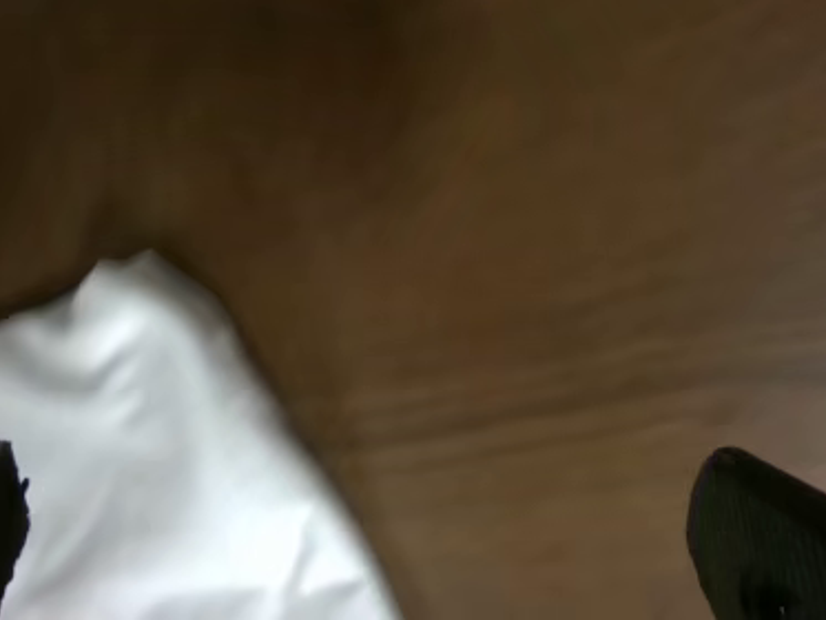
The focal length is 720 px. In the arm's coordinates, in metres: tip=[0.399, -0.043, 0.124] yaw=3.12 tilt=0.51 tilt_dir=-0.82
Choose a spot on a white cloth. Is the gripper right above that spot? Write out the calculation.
White cloth: pixel (193, 528)
Spot straight below the gripper: (517, 305)
Error right in the image: about -0.120 m
Error up in the image: about -0.096 m
Image right, in the arm's axes = (cos(yaw), sin(yaw)) = (cos(3.12), sin(3.12)) = (-1.000, 0.022)
Image up, in the arm's axes = (-sin(yaw), cos(yaw)) = (-0.022, -1.000)
Move = error right * image right + error up * image up = -0.120 * (-1.000, 0.022) + (-0.096) * (-0.022, -1.000) = (0.122, 0.093) m
Goal = tip + move = (0.399, -0.043) + (0.122, 0.093) = (0.521, 0.050) m
Distance to move = sqrt(0.122^2 + 0.093^2) = 0.153 m
Lined up (within 0.02 m)? 0.153 >= 0.02, so no
